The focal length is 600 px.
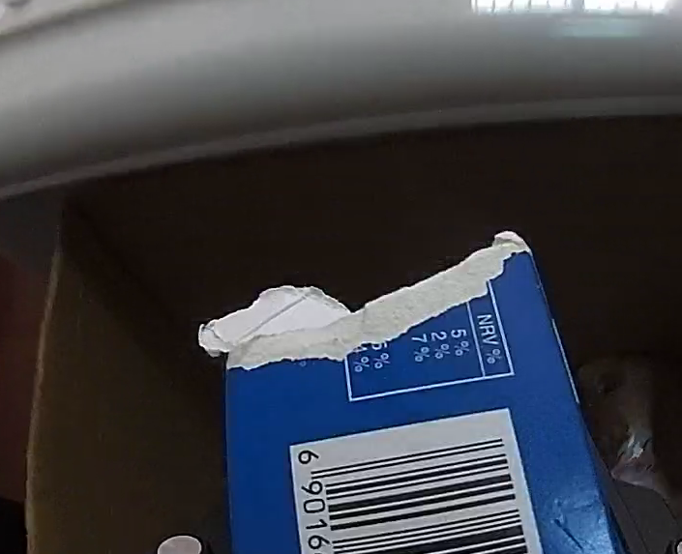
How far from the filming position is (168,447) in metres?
0.27

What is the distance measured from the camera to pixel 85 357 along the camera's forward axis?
0.21 meters

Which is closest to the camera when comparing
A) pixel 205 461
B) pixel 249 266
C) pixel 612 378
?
pixel 249 266

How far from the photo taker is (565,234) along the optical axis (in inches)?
9.99

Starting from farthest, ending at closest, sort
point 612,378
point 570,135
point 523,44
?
point 612,378 → point 570,135 → point 523,44

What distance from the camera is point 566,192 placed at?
0.741 ft

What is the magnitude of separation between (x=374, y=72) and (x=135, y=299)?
0.17 meters

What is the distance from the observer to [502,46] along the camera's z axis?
0.504 ft

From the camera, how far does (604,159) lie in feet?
0.68

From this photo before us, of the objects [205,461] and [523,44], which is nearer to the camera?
[523,44]

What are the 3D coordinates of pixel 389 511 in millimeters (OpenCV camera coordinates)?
(5, 29, 69)

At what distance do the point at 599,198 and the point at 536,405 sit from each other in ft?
0.60

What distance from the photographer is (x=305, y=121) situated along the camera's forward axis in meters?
0.16

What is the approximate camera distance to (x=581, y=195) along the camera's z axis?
229 mm

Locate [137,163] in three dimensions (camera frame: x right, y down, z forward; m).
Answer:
(-0.064, -0.035, 0.175)

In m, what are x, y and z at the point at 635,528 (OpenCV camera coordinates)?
(0.043, 0.039, 0.076)

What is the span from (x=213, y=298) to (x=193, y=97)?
143mm

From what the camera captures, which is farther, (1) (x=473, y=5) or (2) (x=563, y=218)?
(2) (x=563, y=218)

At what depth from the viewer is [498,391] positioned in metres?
0.07

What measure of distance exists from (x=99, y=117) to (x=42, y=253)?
0.408ft

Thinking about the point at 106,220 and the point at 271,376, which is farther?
the point at 106,220

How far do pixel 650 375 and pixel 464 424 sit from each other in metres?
0.40

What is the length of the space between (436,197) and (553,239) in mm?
68
